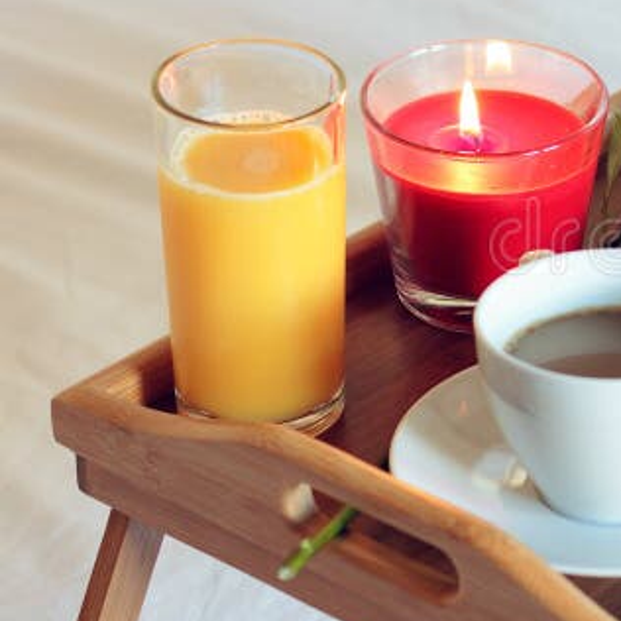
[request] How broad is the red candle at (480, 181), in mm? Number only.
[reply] 95
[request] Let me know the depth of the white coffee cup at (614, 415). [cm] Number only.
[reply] 107.2
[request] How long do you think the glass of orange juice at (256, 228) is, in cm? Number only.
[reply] 13.0
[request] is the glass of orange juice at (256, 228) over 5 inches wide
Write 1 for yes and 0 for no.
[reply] 0
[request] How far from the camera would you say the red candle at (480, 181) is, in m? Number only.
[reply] 1.213
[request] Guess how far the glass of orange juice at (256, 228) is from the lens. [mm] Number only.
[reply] 1137
